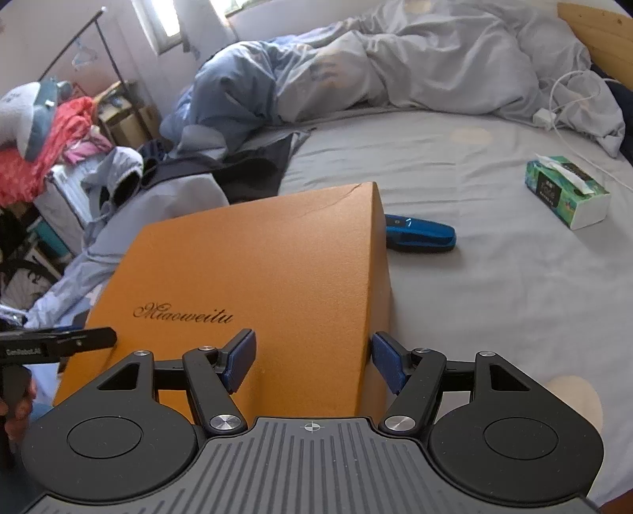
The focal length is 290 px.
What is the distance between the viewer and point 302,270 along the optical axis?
6.39 inches

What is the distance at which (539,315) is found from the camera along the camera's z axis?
242mm

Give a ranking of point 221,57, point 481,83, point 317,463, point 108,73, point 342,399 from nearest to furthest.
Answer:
point 317,463 < point 342,399 < point 481,83 < point 221,57 < point 108,73

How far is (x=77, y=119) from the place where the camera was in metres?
0.832

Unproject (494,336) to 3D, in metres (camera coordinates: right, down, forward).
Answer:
(0.178, 0.069, 0.248)

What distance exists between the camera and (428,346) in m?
0.268

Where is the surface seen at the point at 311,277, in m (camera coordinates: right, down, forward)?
(-0.001, 0.006, 0.157)

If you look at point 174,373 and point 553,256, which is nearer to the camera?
point 174,373

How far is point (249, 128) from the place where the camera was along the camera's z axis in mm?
802

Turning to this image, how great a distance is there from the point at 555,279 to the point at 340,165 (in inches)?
16.85

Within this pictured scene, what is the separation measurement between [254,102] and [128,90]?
93.4cm

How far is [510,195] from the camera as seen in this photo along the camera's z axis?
0.371 metres

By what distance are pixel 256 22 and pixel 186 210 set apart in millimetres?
1026

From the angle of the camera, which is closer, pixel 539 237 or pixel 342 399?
pixel 342 399

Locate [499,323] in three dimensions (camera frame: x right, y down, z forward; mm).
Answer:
(188, 58, 255)

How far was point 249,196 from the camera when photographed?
0.513 m

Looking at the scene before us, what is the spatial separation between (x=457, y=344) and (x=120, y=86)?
163.5 cm

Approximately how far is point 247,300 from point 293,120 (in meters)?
0.734

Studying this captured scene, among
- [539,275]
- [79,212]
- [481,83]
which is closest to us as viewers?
[539,275]

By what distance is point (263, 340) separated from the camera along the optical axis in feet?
0.458

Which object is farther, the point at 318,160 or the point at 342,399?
the point at 318,160

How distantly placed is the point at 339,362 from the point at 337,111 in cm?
77.0

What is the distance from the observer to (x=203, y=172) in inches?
20.59
